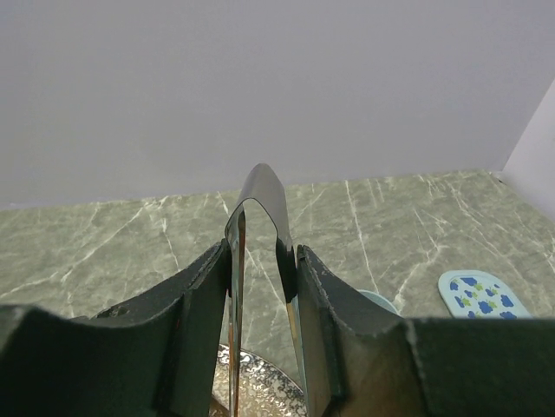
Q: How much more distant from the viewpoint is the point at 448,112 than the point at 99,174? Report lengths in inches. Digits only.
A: 3.6
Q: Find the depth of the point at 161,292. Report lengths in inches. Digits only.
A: 3.5
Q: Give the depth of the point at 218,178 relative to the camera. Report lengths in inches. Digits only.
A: 22.8
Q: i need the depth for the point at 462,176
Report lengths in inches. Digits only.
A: 27.2
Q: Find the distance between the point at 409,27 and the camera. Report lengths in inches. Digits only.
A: 19.6
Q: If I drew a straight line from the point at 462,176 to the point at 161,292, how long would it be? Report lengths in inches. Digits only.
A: 28.9
